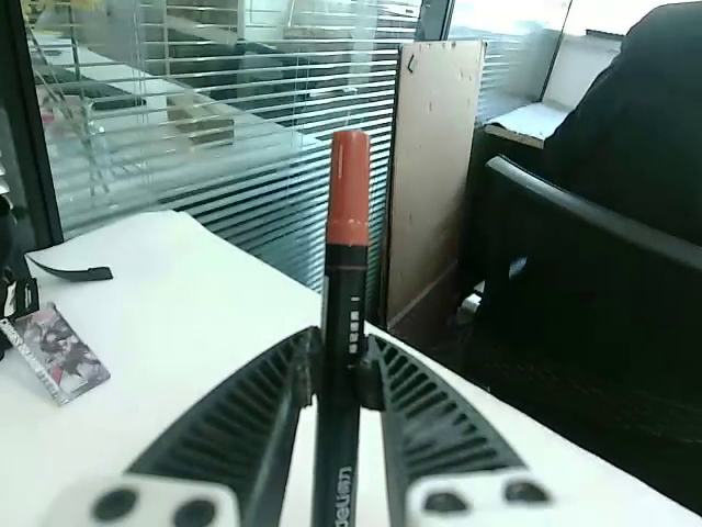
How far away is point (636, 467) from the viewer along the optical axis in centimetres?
64.7

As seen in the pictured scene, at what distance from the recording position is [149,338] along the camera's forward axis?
0.500 metres

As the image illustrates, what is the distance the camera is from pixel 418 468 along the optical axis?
0.085m

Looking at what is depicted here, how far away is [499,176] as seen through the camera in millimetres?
590

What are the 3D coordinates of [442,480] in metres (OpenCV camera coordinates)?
(0.013, 0.035, 0.081)

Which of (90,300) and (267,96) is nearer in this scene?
(90,300)

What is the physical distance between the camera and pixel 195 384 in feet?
1.515

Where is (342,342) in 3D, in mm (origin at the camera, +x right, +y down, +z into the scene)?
(-5, 21, 131)

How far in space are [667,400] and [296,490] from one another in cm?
47.9

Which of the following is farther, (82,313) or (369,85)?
(369,85)

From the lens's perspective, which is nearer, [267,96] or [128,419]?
[128,419]

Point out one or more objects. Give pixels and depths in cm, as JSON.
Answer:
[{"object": "black strap", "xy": [71, 272], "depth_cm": 55.6}, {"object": "red-brown cap", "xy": [349, 186], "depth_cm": 13.1}, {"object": "small printed card", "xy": [55, 352], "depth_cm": 45.2}, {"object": "black marker", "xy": [342, 320], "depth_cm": 13.1}]

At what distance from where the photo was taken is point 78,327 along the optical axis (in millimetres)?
499

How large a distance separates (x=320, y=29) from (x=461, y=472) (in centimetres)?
97.3

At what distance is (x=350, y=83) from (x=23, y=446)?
87.5cm

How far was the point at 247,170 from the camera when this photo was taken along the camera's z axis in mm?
918

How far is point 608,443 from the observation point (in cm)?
65.4

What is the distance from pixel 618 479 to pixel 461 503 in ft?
1.499
